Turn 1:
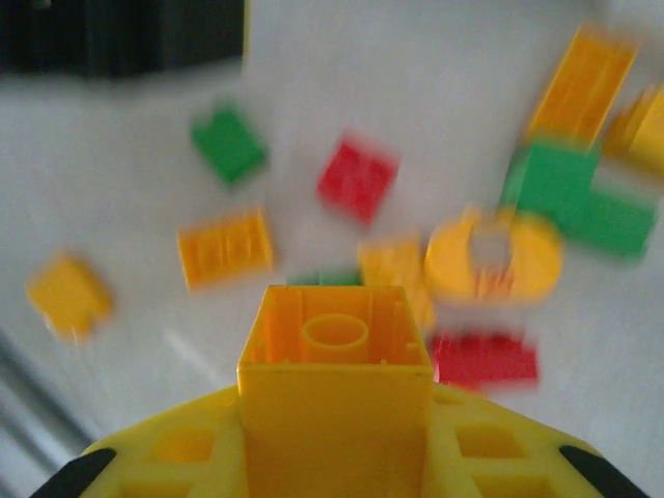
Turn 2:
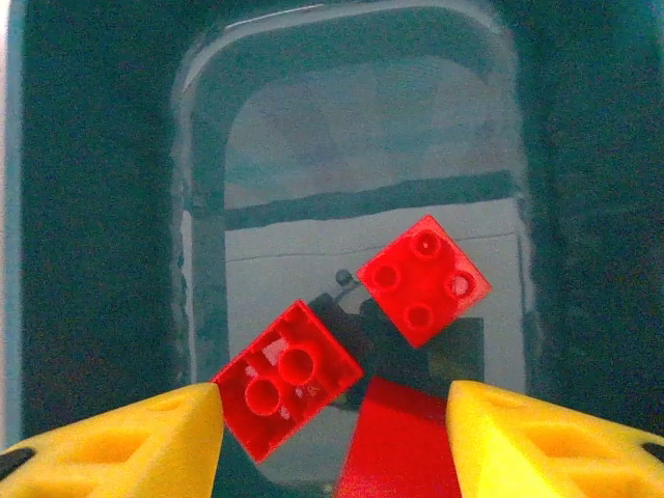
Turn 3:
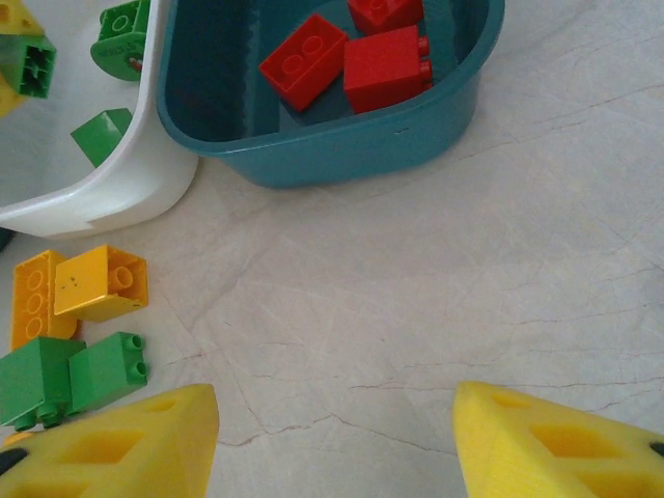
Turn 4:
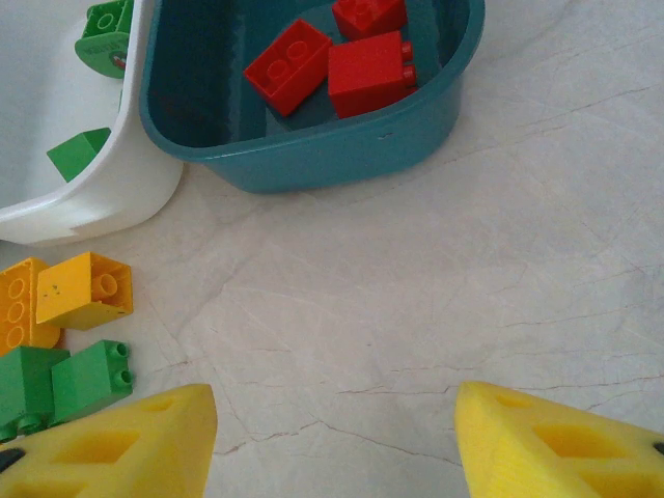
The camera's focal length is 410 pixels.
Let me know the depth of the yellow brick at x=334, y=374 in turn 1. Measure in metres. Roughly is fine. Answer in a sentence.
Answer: I'd estimate 0.06 meters.
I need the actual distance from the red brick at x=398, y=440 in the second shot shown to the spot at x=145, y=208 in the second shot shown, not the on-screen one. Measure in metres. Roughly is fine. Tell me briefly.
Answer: ~0.12 meters
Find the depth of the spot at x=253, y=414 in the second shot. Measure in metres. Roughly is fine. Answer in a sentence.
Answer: It's 0.14 meters away.
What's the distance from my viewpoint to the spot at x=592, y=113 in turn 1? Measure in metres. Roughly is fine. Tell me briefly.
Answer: 0.21 meters, roughly.
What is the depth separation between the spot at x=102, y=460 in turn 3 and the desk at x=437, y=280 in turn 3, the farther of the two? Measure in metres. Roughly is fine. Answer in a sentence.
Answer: The gap is 0.12 meters.
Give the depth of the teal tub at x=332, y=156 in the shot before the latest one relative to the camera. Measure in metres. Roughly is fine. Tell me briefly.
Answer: Roughly 0.19 meters.
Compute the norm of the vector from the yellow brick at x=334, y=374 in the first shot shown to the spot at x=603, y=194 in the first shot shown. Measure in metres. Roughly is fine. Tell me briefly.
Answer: Approximately 0.21 meters.
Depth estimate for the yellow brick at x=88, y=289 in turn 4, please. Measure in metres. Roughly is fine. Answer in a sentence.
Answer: I'd estimate 0.22 meters.
